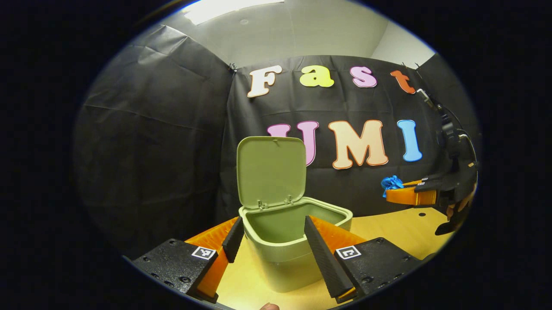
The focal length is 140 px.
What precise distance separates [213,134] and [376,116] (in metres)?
0.99

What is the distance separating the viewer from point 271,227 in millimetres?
342

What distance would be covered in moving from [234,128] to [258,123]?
18.4 centimetres

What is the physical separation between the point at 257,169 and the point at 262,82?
810 mm

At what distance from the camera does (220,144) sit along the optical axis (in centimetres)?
84.4

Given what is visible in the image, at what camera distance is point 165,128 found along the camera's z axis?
1.405 feet

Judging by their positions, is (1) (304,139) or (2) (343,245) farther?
(1) (304,139)

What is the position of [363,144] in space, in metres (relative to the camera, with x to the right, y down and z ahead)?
(0.480, -0.074, 0.635)

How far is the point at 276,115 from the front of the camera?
2.649ft

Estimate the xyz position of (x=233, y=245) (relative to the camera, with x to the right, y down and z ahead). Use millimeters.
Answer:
(-38, 89, 92)

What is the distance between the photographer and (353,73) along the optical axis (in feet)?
2.08

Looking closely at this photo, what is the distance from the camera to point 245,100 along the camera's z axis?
874mm

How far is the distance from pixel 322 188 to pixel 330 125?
399 mm

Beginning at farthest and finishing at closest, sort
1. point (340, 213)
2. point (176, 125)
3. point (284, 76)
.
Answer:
point (284, 76)
point (176, 125)
point (340, 213)

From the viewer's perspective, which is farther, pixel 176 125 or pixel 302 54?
pixel 302 54

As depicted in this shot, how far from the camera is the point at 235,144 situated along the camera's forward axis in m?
0.89

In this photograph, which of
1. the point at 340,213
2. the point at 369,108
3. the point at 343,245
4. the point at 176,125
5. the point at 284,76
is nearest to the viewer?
the point at 343,245

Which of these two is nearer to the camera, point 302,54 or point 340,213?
point 340,213

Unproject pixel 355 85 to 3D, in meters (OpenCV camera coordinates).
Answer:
(0.498, -0.511, 0.641)

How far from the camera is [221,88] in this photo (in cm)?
79.2

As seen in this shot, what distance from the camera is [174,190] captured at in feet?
1.55

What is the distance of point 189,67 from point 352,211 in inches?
51.85

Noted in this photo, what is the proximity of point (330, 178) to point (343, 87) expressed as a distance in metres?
0.64
